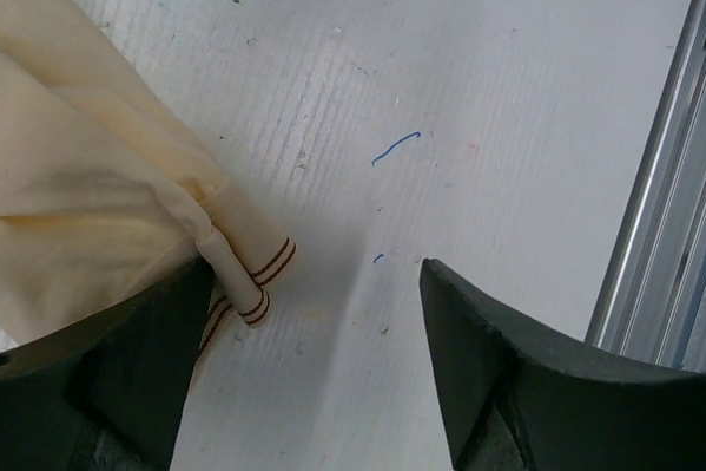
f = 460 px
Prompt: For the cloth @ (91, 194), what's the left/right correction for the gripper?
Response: Measured sideways from the fingers, the position of the cloth @ (91, 194) is 6.2 cm to the left.

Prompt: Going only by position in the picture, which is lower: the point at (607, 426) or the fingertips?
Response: The point at (607, 426) is lower in the picture.

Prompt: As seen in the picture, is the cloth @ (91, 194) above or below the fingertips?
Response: The cloth @ (91, 194) appears above the fingertips in the picture.

